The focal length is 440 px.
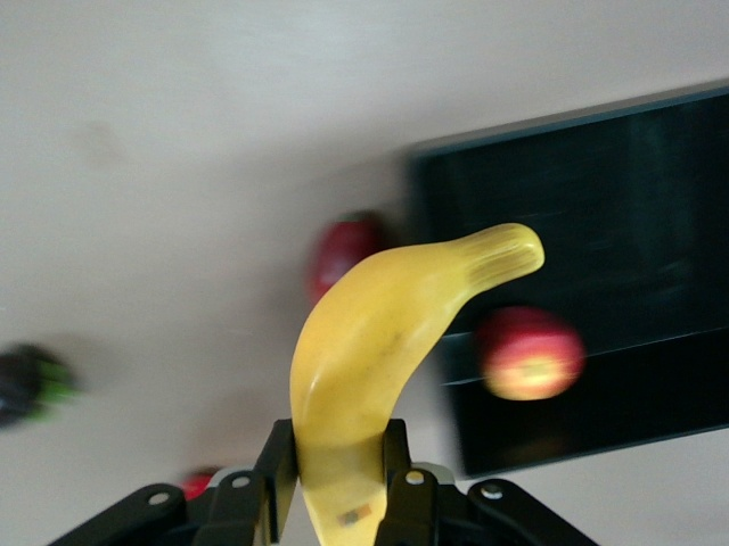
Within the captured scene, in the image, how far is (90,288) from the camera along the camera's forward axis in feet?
1.149

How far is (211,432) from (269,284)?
16.8 centimetres

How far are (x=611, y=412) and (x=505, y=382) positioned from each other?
97 millimetres

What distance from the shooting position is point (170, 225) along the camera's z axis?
0.334m

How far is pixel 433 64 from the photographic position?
30.2 centimetres

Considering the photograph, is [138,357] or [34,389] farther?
[138,357]

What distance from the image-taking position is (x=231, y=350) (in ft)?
1.255

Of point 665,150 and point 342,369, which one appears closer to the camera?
point 342,369

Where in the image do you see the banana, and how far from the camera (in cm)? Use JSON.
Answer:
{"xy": [387, 331], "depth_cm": 13.4}

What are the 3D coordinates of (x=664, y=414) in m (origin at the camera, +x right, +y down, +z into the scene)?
(0.237, 0.109, 0.349)

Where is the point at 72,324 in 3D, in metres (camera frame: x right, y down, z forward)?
(-0.245, 0.039, 0.362)

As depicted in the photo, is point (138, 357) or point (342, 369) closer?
point (342, 369)

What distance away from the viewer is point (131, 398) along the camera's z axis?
1.300 feet

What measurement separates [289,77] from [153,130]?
0.103 meters

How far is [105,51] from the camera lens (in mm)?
286

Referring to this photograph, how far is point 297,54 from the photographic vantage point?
0.294 m

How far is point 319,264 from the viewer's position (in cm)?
31.4

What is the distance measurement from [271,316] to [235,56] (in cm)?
19.8
